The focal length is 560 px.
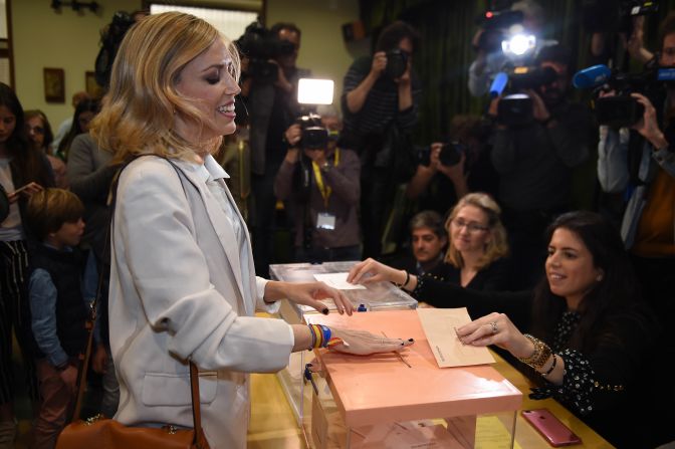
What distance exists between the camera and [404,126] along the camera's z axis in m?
3.36

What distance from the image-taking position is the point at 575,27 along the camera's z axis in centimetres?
353

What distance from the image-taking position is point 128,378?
3.32ft

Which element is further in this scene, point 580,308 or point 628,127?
point 628,127

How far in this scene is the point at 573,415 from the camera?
4.84ft

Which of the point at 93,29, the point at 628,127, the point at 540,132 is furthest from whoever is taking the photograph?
the point at 93,29

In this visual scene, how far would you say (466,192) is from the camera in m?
3.31

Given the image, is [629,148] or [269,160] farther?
[269,160]

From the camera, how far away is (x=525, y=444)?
1.31m

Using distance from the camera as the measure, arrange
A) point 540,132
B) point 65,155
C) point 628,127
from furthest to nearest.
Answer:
point 65,155 → point 540,132 → point 628,127

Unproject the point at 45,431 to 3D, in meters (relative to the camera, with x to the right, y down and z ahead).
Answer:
(-1.14, 0.81, 2.20)

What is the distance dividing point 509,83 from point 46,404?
2.52 m

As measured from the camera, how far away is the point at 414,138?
557 cm

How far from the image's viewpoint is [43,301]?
7.07 feet

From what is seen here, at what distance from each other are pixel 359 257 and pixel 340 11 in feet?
13.7

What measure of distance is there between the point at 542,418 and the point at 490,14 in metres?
2.26

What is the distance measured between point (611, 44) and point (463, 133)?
1.00 meters

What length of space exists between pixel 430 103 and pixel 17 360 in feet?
12.8

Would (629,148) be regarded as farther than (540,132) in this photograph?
No

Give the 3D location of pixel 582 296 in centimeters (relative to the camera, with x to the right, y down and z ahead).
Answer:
(82, 24, 189)

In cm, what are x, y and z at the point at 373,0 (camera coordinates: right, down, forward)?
(38, -239, 601)

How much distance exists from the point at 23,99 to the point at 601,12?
5660mm

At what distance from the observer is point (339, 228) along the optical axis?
10.1 feet
